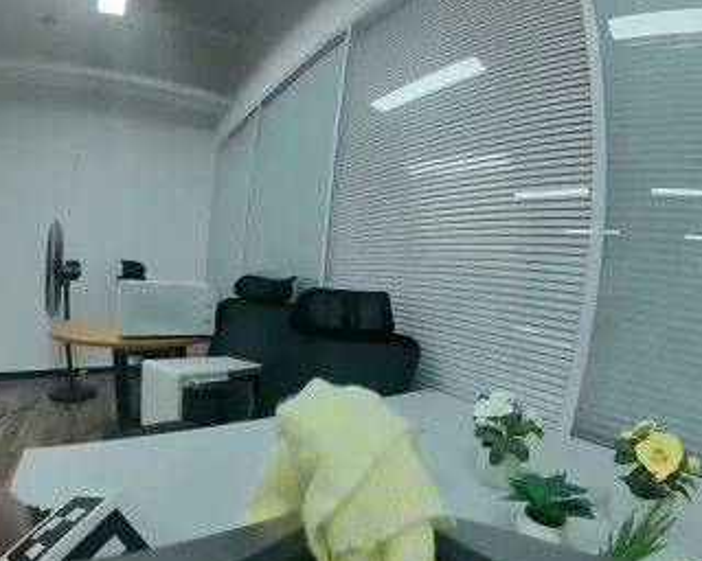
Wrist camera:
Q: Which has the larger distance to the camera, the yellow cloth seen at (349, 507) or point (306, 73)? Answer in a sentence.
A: Comparing the yellow cloth seen at (349, 507) with point (306, 73), the object at greater depth is point (306, 73).
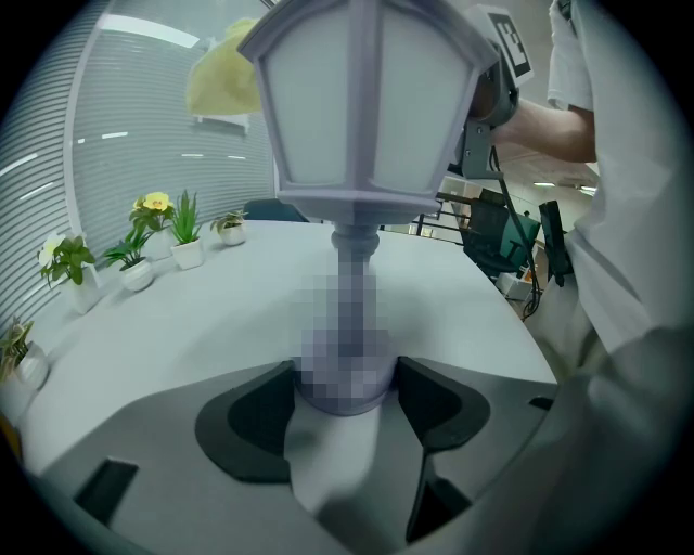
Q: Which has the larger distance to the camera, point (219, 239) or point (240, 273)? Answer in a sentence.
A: Comparing point (219, 239) with point (240, 273), the object at greater depth is point (219, 239).
